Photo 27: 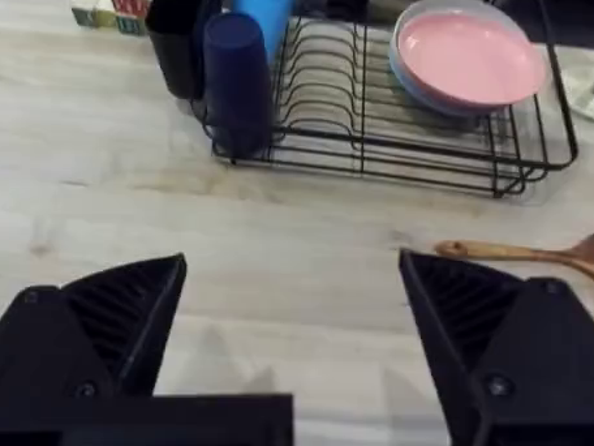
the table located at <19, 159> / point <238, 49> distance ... 298 mm.
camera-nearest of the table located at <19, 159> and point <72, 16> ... The table located at <19, 159>.
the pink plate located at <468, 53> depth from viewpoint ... 609 mm.
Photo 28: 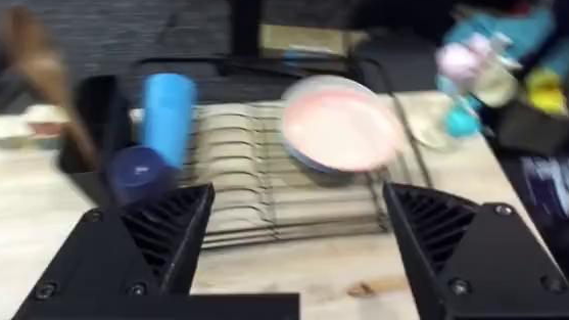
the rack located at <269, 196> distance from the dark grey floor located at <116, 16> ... 2015 mm.
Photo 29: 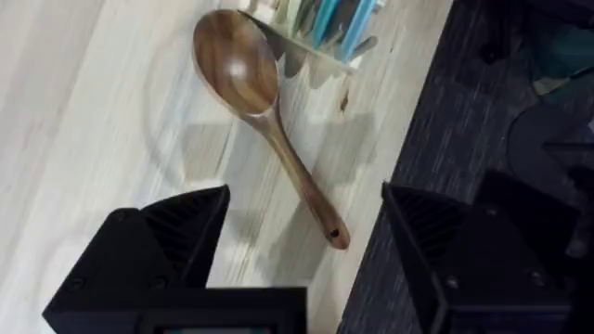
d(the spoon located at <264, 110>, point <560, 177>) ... 1627 mm.
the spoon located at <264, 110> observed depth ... 315 mm.
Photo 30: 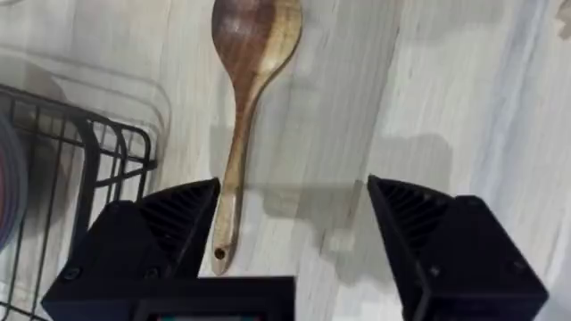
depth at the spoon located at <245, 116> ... 258 mm.
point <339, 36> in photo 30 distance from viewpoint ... 246 mm.
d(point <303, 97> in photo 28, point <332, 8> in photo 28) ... 2026 mm.
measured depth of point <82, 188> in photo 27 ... 525 mm.
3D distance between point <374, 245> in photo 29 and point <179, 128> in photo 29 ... 1127 mm.
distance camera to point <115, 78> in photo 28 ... 502 mm.
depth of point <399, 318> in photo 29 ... 1349 mm.
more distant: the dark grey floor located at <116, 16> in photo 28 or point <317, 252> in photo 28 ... The dark grey floor located at <116, 16> in photo 28.
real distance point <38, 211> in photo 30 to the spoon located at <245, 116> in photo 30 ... 226 mm.
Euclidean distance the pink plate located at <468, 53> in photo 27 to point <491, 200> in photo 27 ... 193 mm.
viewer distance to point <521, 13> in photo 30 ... 222 mm.
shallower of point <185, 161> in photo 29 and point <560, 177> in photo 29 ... Point <185, 161> in photo 29.
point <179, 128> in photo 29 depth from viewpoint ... 314 mm.
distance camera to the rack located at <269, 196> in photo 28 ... 568 mm.
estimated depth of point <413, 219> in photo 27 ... 546 mm.
